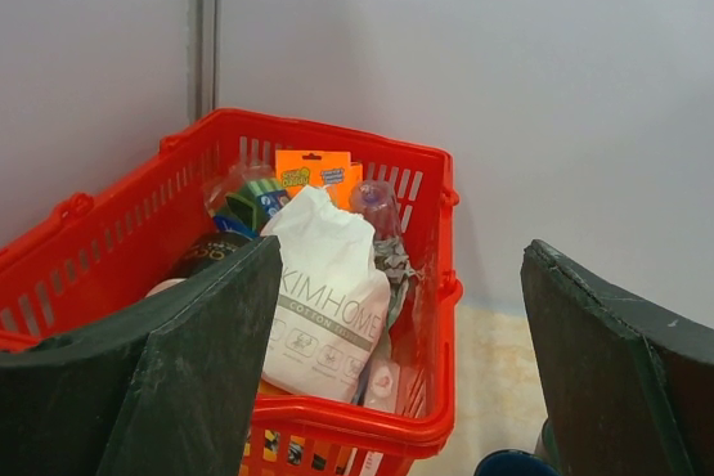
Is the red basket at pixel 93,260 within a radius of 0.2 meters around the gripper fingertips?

Nope

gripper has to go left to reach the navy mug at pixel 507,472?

Nope

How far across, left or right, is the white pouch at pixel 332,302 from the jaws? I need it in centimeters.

About 5.2 centimeters to the left, I think.

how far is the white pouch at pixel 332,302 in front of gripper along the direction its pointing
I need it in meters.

Approximately 0.107 meters.

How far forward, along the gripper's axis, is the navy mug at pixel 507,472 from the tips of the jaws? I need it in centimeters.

Roughly 1.1 centimeters ahead of the tips.

